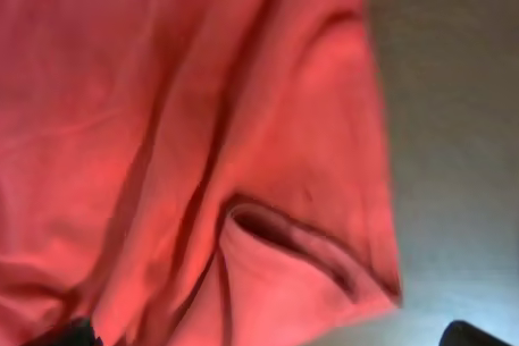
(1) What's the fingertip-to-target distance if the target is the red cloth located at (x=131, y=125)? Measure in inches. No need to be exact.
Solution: 6
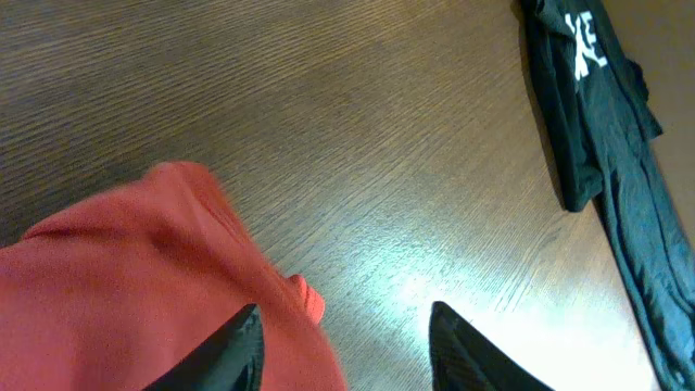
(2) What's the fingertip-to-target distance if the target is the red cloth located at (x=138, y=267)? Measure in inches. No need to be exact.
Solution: 5
